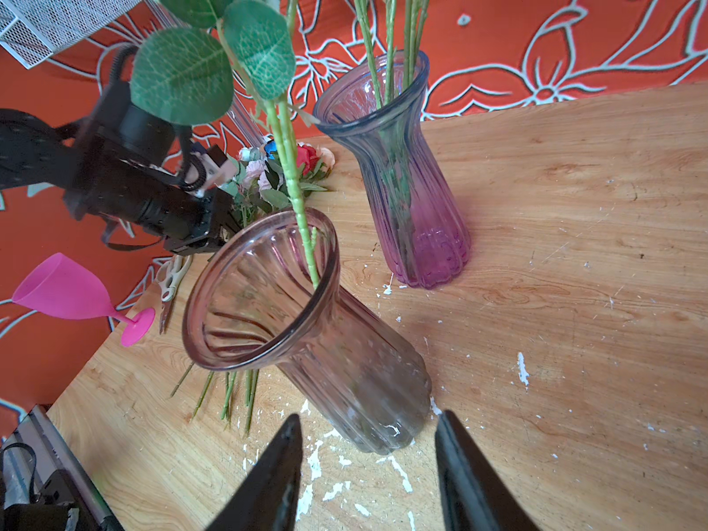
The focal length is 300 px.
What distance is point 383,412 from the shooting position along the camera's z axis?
0.239 metres

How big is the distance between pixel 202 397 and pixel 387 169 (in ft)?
1.266

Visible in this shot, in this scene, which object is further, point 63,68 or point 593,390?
point 63,68

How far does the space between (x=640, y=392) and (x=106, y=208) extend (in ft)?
1.805

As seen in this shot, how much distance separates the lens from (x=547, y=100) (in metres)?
0.479

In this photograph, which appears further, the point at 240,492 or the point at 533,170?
the point at 533,170

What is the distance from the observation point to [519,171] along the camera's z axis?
41.1cm

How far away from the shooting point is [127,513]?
0.378 metres

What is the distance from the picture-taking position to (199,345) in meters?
0.159

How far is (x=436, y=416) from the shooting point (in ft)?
0.937

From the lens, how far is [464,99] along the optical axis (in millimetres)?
546

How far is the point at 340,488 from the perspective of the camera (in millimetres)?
290

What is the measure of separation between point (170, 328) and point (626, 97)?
2.654 ft

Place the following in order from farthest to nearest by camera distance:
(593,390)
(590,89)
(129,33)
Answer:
(129,33) → (590,89) → (593,390)

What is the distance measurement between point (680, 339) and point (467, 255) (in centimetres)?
19.3

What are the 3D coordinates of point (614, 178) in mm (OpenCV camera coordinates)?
(318, -99, 340)

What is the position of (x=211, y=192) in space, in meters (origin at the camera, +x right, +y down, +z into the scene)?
(-0.204, -0.099, 0.440)

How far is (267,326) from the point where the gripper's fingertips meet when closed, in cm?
12.7

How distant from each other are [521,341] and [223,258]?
0.915ft

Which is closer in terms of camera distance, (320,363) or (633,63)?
(320,363)

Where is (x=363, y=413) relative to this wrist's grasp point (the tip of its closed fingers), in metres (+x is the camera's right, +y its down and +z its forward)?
(0.001, 0.057, 0.133)

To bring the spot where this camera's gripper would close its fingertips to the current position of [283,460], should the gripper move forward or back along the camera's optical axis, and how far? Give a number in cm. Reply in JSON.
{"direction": "back", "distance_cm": 1.9}

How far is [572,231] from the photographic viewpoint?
12.88 inches

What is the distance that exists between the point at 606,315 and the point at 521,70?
403 millimetres

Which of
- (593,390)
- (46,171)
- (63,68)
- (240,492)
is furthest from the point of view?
(63,68)

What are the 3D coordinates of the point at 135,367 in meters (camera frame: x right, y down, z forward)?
(-0.372, 0.162, 0.536)

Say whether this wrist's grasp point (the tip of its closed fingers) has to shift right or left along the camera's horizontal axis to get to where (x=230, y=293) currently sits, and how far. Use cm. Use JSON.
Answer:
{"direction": "left", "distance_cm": 8.5}
